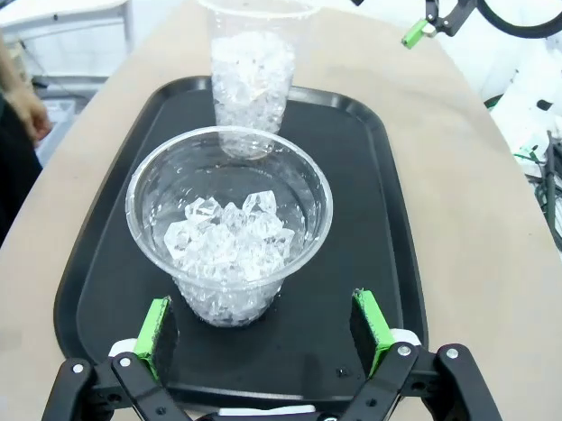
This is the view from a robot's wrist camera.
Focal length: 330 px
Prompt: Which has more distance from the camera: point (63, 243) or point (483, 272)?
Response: Point (483, 272)

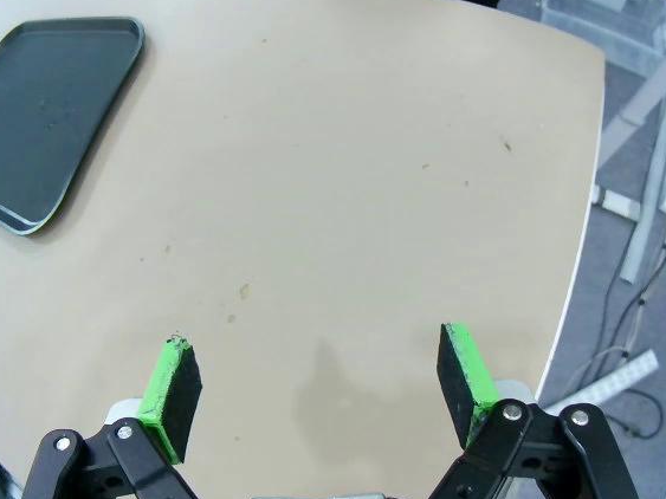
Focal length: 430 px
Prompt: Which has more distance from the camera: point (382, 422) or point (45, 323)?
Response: Point (45, 323)

